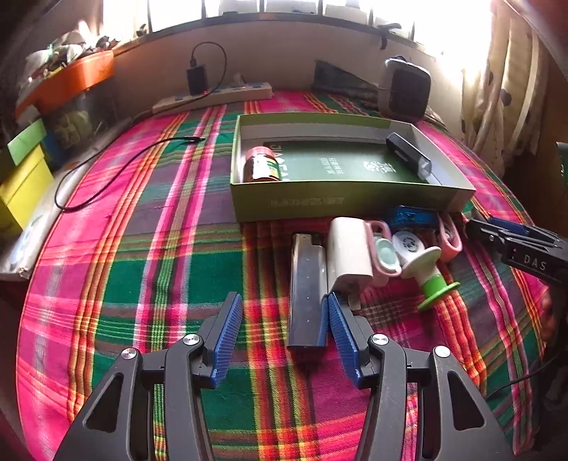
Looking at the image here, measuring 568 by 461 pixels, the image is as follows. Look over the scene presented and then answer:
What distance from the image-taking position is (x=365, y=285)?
0.363 ft

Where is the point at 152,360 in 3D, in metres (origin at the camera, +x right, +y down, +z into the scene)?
(-0.051, 0.047, 0.064)

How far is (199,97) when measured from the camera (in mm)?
344

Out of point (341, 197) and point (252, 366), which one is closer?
point (252, 366)

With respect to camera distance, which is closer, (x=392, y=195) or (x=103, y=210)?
(x=392, y=195)

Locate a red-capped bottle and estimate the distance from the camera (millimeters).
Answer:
[262,165], 155 millimeters

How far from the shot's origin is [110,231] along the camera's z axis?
15.7 cm

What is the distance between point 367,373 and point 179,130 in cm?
37.0

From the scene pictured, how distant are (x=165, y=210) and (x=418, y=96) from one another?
477 millimetres

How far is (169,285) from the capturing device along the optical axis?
13.0 cm

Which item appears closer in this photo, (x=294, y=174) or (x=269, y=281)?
(x=269, y=281)

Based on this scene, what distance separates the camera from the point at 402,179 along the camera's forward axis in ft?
0.683

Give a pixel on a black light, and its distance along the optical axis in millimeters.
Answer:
(408, 156), 209 millimeters

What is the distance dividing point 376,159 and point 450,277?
0.523 feet

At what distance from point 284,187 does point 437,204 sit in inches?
5.85

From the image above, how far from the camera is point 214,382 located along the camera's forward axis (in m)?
0.062

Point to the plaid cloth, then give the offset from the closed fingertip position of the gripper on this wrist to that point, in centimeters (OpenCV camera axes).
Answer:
[142,248], offset (-11.2, -2.9, 1.7)

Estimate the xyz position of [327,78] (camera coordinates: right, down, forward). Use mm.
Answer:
(109, -403, 426)

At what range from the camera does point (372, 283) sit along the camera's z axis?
133mm

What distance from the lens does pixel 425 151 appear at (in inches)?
8.98
